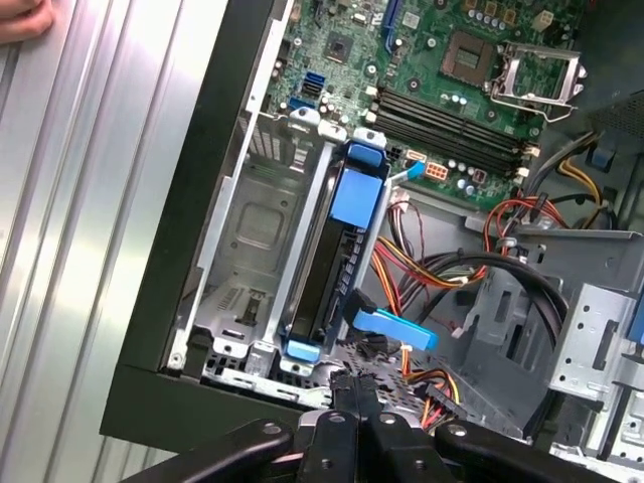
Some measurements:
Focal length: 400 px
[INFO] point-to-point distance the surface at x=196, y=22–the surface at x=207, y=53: 28 millimeters
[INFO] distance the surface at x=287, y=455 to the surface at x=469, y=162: 308 millimeters
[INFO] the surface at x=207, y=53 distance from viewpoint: 344 millimeters
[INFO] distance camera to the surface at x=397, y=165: 348 millimeters
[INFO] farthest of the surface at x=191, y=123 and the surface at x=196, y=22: the surface at x=196, y=22
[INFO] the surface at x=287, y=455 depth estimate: 106 millimeters
